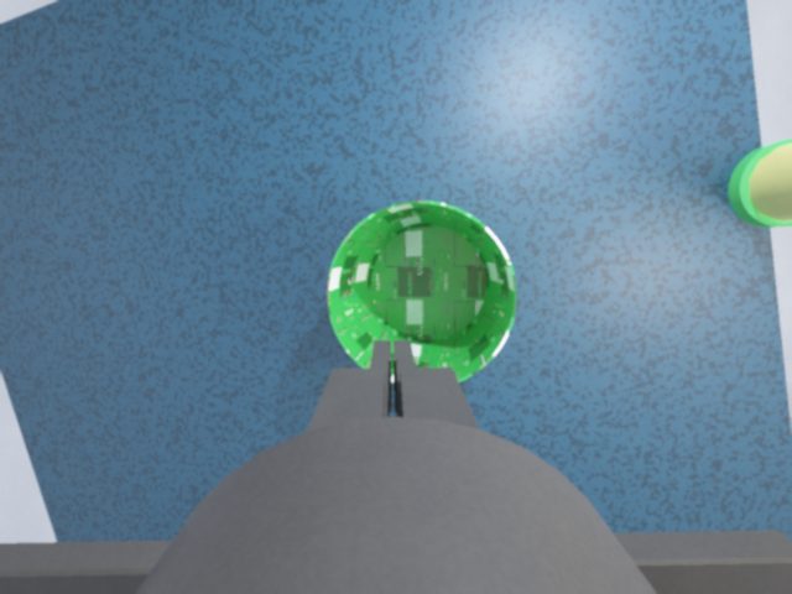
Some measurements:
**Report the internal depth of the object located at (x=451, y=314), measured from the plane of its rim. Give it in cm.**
13.3 cm.

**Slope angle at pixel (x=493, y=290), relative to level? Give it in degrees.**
80°.

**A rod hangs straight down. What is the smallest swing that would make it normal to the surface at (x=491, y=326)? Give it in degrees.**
85°.

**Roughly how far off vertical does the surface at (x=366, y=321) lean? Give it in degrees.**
8°.

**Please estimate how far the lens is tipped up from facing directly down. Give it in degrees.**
12°.

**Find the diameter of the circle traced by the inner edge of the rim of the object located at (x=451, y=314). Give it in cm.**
17.1 cm.

